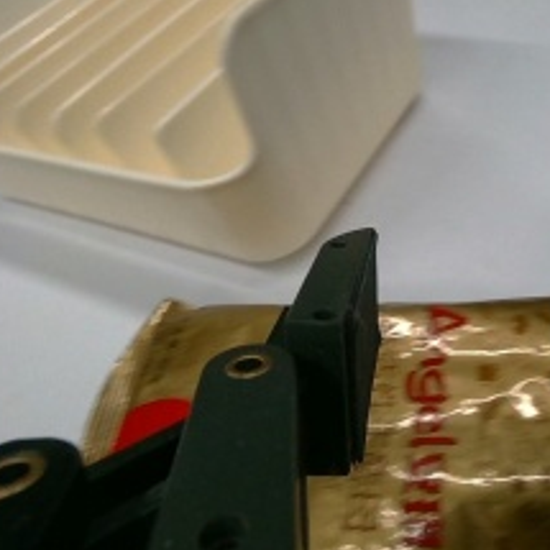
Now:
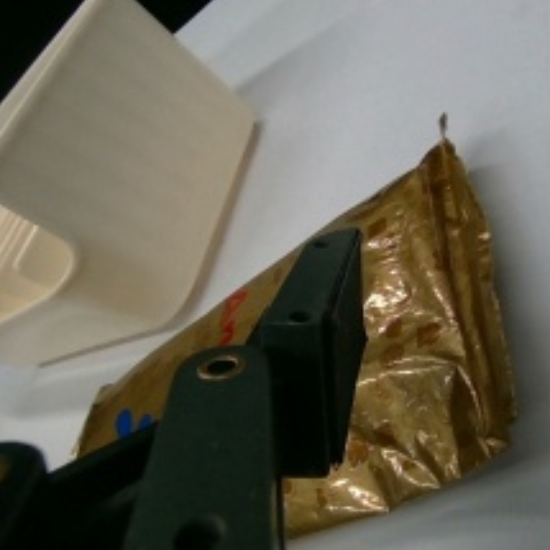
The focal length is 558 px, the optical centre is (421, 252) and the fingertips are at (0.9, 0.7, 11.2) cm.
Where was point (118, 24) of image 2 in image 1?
out of view
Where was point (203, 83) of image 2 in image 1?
[407, 26]
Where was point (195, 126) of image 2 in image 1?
[384, 68]
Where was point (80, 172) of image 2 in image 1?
[292, 67]
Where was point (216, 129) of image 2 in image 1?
[393, 74]
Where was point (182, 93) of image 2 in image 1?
[390, 21]
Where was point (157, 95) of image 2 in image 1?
[373, 14]
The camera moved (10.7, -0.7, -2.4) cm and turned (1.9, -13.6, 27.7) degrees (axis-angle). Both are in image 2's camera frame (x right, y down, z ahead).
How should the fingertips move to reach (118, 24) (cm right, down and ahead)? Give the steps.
In image 1: out of view, so can't triangulate
Estimated depth ≈ 22.8 cm
Right of the camera = (x - centre x) * depth / focal length = (118 - 421) * 22.8 / 558 = -12.4 cm
Down from the camera = (y - centre y) * depth / focal length = (24 - 252) * 22.8 / 558 = -9.3 cm
From the fingertips = (right, down, depth) - fingertips = (-12.4, -9.3, 22.8) - (0.9, 0.7, 11.2) = (-13.3, -10.0, 11.6) cm
Is that point where the fingertips would close? no
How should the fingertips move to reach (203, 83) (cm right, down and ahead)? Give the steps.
In image 1: (407, 26)
Lens distortion: small
Without the rotation = (407, 26) rotated by (-1.9, 13.6, -27.7) degrees = (436, 47)
Shift in x = 436 - 203 = 233 px
Pixels from centre = 436 - 421 = 15 px
Depth = (focal length * move right - pixels from centre * move ahead) / shift = (558 * 10.7 - 15 * (-2.4)) / 233 = (5970.6 - (-36)) / 233 = 6006.6 / 233 = 25.8 cm
Right of the camera = (x - centre x) * depth / focal length = (203 - 421) * 25.8 / 558 = -10.1 cm
Down from the camera = (y - centre y) * depth / focal length = (83 - 252) * 25.8 / 558 = -7.8 cm
From the fingertips = (right, down, depth) - fingertips = (-10.1, -7.8, 25.8) - (0.9, 0.7, 11.2) = (-11.0, -8.5, 14.6) cm
Is that point where the fingertips would close? no
